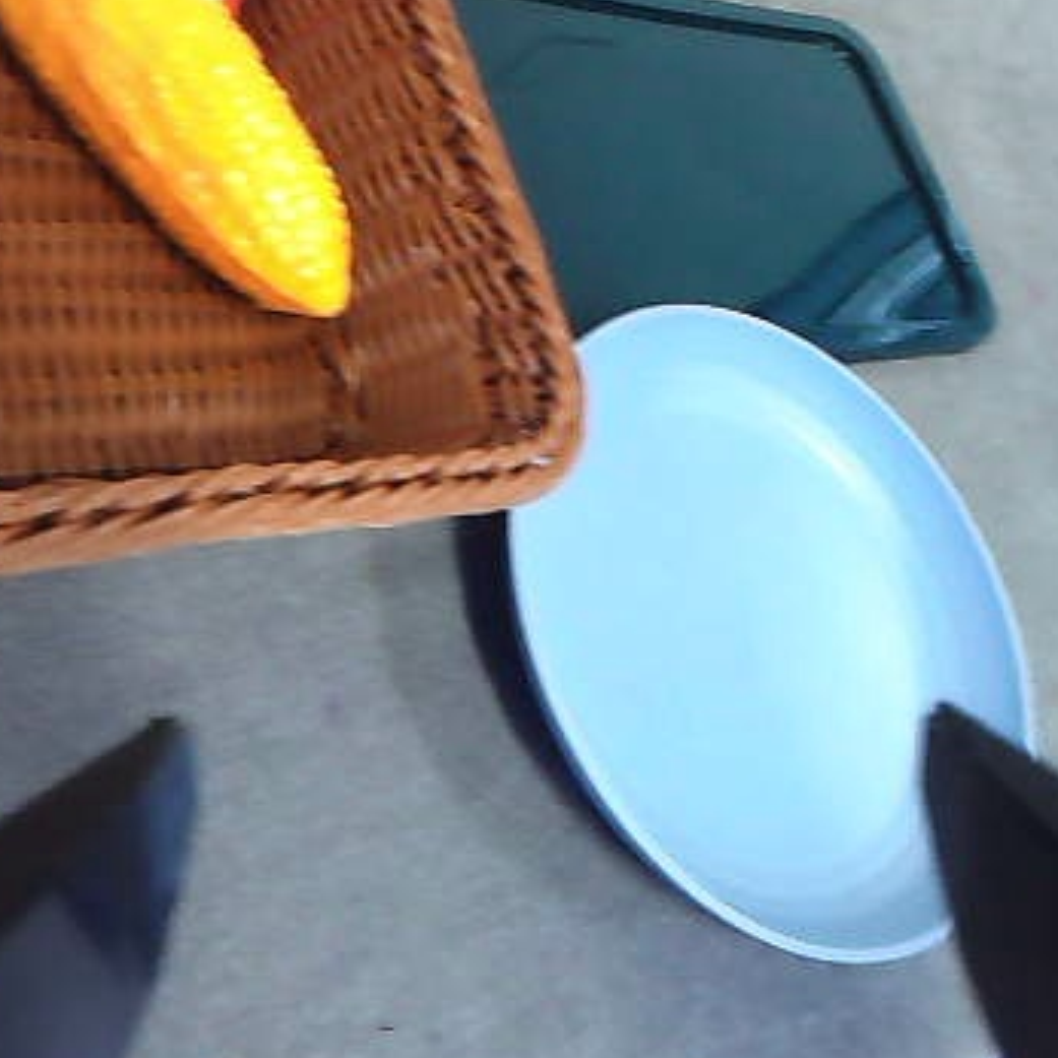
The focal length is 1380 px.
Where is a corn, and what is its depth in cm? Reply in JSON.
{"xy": [150, 65], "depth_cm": 32.7}
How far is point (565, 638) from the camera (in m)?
0.387
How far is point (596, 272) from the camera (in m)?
0.463
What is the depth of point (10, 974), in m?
0.089
